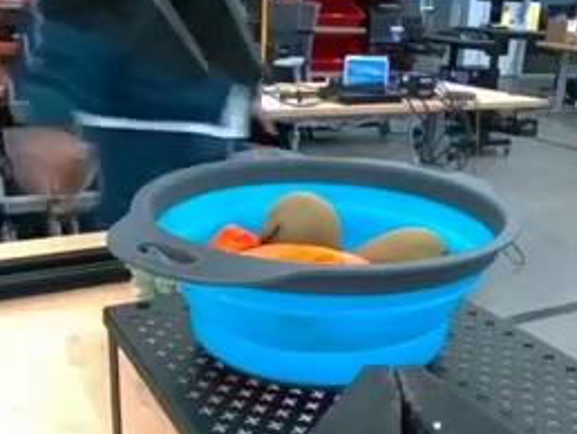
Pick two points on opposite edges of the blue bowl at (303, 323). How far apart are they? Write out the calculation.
Physical span: about 14.6 cm
Edges: (153, 272), (481, 272)
Span in the image = 481 - 153 = 328 px
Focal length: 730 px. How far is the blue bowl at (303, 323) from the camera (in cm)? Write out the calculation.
Distance from the camera = focal length * physical span / span in the image = 730 * 14.6 / 328 = 32.5 cm
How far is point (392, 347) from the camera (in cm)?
34.7
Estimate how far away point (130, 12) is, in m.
0.330
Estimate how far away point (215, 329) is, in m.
0.356
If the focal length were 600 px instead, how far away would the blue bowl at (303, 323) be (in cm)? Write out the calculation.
Distance from the camera = focal length * physical span / span in the image = 600 * 14.6 / 328 = 26.7 cm
